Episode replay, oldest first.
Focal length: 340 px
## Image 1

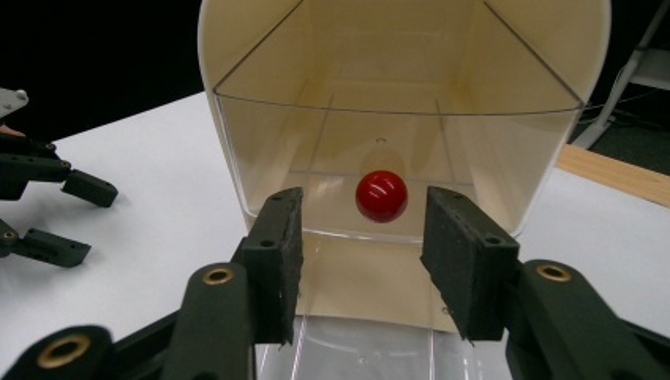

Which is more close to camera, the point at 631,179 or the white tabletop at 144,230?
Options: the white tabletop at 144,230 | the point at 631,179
the white tabletop at 144,230

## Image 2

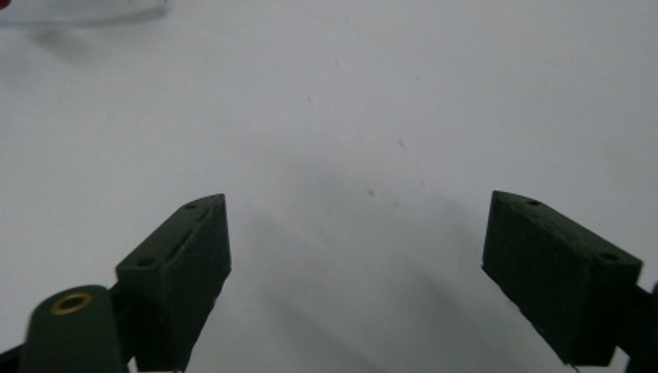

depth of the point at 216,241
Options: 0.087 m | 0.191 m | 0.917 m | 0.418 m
0.087 m

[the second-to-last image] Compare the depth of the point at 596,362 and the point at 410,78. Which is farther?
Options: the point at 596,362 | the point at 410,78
the point at 410,78

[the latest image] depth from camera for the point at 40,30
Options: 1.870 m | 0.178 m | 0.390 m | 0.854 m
0.178 m

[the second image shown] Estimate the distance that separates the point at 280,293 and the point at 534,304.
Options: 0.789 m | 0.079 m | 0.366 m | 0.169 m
0.079 m

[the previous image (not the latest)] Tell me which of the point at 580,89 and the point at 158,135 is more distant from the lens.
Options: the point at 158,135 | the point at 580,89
the point at 158,135

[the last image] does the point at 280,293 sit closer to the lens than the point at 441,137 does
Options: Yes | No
Yes

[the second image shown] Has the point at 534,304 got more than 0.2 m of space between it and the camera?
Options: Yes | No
No

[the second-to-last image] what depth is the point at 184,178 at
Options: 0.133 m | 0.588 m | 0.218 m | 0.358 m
0.358 m

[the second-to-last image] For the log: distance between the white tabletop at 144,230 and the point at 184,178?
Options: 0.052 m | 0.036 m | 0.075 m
0.075 m

